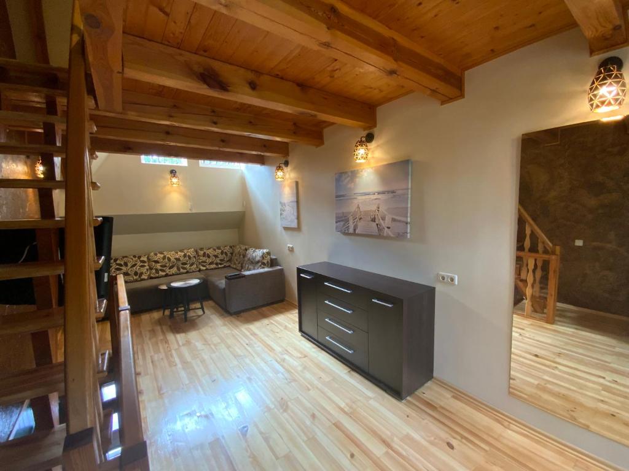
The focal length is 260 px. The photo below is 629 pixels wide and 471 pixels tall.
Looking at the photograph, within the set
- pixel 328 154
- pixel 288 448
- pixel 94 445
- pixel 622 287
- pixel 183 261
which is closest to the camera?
pixel 94 445

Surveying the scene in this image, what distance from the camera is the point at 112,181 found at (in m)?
4.30

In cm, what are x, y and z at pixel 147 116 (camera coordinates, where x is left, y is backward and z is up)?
(147, -231, 105)

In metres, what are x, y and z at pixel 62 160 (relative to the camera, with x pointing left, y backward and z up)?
(2.17, -2.25, 0.64)

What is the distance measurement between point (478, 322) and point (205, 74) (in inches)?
105

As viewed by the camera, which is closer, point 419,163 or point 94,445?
point 94,445

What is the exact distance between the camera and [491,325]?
1.94 m

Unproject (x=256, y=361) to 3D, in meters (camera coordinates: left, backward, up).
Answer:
(0.61, -2.73, -1.32)

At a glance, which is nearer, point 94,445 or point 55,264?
point 94,445

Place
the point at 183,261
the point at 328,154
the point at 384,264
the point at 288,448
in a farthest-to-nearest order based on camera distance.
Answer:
the point at 183,261 > the point at 328,154 > the point at 384,264 > the point at 288,448

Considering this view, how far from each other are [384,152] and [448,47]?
1.01m

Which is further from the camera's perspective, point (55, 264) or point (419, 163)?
point (419, 163)

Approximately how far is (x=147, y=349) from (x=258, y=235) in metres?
2.63

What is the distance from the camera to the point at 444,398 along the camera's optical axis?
2117 mm

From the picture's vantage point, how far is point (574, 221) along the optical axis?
5.16 feet

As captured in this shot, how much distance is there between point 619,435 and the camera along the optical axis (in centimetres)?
148

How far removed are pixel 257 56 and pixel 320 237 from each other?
223cm

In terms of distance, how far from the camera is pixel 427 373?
2.30 m

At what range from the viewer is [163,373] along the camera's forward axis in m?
2.56

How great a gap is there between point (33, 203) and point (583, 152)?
4167 millimetres

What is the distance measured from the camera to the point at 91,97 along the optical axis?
1.90 m

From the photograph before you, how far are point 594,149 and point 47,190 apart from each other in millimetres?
3317

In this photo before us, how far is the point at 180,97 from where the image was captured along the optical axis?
237 cm
